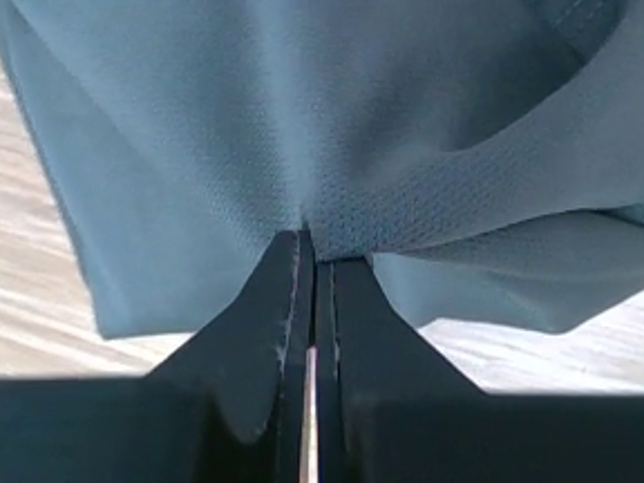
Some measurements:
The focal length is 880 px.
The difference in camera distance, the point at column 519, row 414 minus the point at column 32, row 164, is -0.294 meters.
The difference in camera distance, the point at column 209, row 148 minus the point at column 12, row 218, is -0.164 meters.
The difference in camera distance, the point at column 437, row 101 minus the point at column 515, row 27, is -0.034 meters.
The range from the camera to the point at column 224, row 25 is 0.188 meters.
